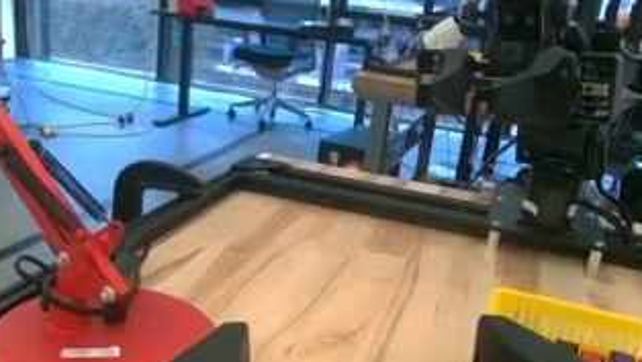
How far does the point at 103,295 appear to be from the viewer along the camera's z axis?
38.5cm

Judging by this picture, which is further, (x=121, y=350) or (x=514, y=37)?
(x=514, y=37)

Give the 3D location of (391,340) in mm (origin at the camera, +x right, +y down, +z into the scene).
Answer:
(54, 122, 498)

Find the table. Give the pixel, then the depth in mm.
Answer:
(346,324), 515 mm

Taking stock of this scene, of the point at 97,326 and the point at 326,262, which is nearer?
the point at 97,326

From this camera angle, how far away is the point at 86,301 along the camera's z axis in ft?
1.287

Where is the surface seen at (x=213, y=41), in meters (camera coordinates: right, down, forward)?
(-0.786, -1.008, 4.903)

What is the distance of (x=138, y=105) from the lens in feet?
16.062

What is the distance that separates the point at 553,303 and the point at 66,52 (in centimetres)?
536.6

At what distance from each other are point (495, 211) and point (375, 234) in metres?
0.145

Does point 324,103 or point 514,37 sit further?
point 324,103

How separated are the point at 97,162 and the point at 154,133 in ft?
2.357

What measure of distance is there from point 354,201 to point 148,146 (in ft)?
11.306

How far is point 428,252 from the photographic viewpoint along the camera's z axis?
2.260 feet

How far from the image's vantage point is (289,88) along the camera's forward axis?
15.723 ft

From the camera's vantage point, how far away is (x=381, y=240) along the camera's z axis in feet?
2.317

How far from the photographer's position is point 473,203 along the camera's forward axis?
2.689ft

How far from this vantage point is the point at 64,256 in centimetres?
39.1
